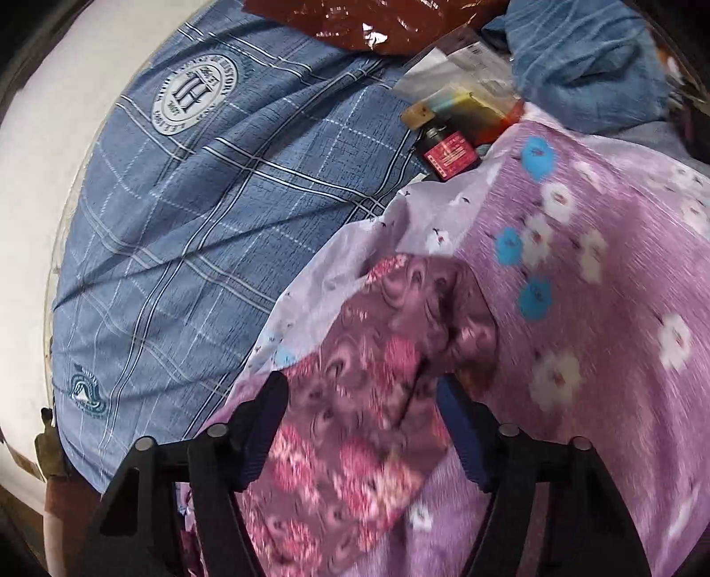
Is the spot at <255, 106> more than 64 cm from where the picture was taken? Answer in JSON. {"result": false}
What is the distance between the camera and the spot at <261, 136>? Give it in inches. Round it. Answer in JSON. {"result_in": 12}
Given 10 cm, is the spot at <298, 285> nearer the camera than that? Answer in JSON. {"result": false}
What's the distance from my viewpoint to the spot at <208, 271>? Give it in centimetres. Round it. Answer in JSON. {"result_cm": 34}
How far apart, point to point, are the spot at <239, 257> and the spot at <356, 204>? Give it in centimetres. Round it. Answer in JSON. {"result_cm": 17}
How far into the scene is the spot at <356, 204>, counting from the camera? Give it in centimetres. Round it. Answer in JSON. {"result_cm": 34}
